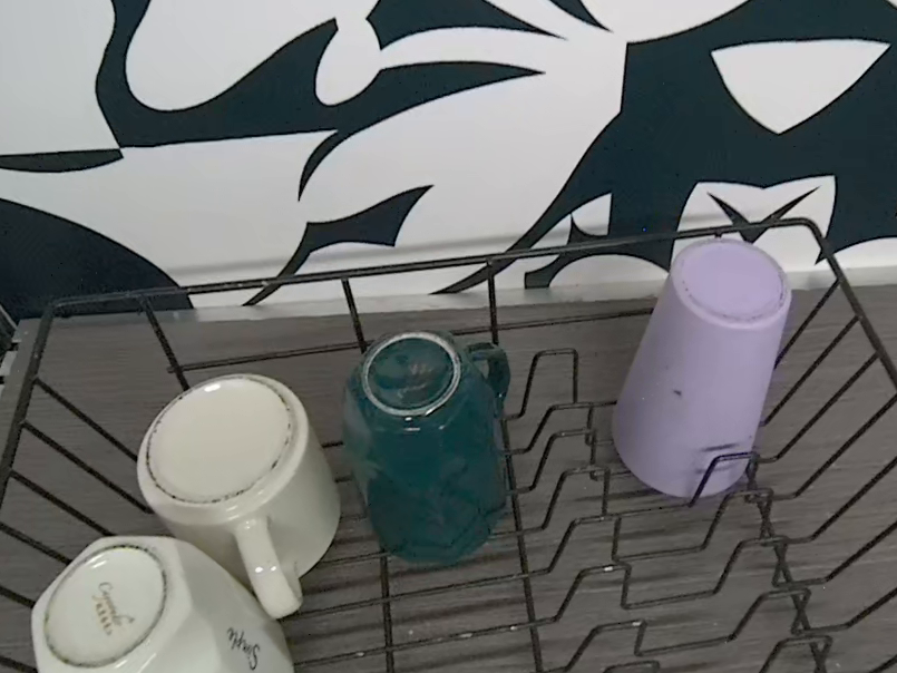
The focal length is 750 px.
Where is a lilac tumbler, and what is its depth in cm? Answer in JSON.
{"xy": [708, 371], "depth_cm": 38.7}
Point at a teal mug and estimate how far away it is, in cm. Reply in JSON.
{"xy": [427, 452], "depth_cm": 34.7}
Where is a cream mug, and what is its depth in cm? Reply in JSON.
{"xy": [240, 465], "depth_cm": 35.3}
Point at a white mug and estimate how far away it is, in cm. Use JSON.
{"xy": [146, 652], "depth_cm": 27.2}
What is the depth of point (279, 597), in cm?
35.3
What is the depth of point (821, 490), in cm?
48.3
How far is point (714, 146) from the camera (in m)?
0.535
